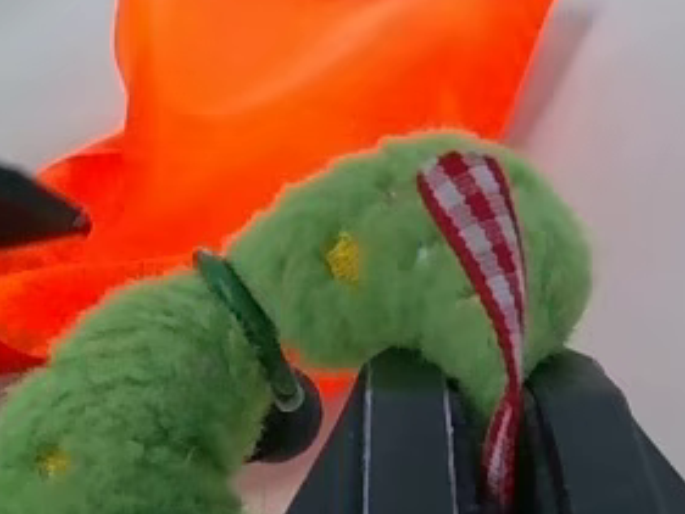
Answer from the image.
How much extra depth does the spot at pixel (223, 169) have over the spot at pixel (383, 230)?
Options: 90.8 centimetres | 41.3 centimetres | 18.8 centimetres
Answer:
18.8 centimetres
